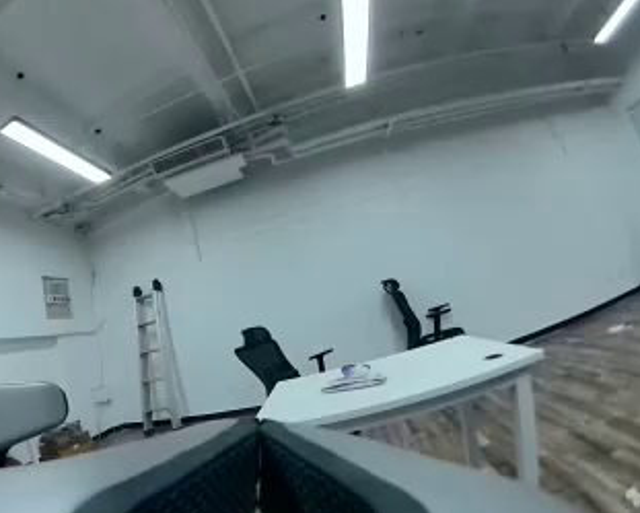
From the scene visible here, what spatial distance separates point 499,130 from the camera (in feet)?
12.317

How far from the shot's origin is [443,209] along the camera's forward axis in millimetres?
3632

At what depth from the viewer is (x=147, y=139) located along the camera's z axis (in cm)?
317.3

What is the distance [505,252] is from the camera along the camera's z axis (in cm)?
349.7

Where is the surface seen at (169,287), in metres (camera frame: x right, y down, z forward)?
(-1.934, 0.396, 3.702)

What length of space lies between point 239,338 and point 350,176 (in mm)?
2378

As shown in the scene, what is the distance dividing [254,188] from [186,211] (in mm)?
972

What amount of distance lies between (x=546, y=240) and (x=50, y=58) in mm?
5342

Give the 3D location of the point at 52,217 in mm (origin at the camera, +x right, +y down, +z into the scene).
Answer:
(-3476, -570, 3163)

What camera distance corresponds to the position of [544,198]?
356.1 cm

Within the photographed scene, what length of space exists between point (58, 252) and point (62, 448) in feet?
8.213

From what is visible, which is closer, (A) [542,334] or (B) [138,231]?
(A) [542,334]

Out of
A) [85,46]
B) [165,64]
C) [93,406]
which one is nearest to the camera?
[85,46]

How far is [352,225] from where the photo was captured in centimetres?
367.6

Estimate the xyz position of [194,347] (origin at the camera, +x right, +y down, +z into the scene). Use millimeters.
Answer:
(-1539, 1136, 3556)

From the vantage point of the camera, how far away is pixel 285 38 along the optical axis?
2.766 meters

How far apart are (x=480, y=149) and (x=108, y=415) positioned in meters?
6.026

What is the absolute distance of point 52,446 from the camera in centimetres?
219.0

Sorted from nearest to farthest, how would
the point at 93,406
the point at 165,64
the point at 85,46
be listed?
the point at 85,46
the point at 165,64
the point at 93,406

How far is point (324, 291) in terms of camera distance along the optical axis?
11.714 ft

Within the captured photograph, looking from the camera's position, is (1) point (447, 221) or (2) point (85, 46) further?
(1) point (447, 221)

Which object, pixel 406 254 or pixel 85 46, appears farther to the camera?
pixel 406 254

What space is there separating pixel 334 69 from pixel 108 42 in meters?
2.440
